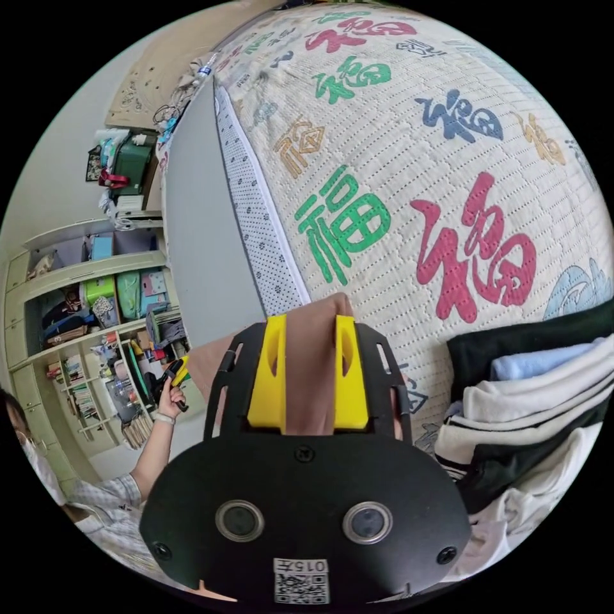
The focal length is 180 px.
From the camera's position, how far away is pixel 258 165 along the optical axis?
19.5 cm

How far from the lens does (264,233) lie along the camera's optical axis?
8.08 inches

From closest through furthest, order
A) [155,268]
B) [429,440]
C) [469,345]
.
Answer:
[469,345]
[429,440]
[155,268]

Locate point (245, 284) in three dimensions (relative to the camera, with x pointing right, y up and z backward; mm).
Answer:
(-93, 43, -247)

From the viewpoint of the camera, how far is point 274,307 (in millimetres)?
223

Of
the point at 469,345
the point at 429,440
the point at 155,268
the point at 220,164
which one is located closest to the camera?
the point at 469,345

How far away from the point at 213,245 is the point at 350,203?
0.847 ft

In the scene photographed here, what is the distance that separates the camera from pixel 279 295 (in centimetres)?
21.3

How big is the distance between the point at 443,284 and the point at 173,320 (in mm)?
2029

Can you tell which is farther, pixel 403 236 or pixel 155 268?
pixel 155 268

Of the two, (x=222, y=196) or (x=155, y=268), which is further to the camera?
(x=155, y=268)

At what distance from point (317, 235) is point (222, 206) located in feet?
0.67

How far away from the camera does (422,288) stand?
0.13 meters

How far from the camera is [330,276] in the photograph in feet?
0.57

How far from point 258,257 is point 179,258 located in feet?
1.23

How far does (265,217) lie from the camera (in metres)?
0.20

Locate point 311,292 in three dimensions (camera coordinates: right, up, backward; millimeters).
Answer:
(1, 23, -192)

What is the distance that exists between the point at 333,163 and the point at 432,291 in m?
0.15

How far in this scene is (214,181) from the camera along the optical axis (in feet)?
0.85

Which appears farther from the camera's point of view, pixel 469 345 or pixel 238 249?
pixel 238 249

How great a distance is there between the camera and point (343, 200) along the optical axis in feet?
0.47

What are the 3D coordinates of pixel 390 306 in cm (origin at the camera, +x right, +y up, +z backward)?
(6.9, 0.7, -14.7)

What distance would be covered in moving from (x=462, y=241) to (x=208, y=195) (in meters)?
0.41
